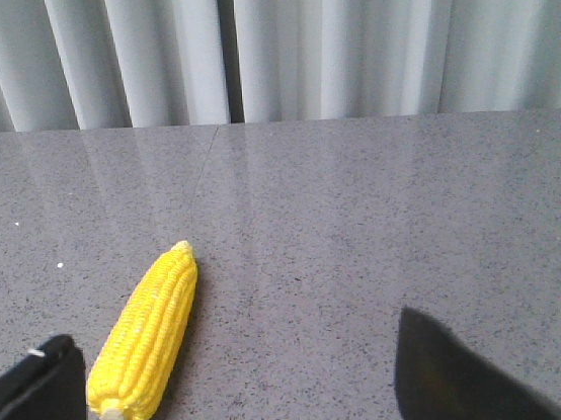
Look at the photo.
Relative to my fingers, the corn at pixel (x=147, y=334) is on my left.
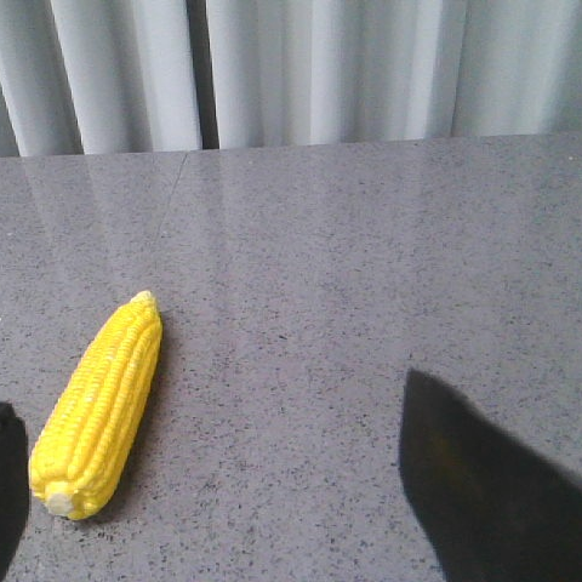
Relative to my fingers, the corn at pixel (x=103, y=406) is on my left.
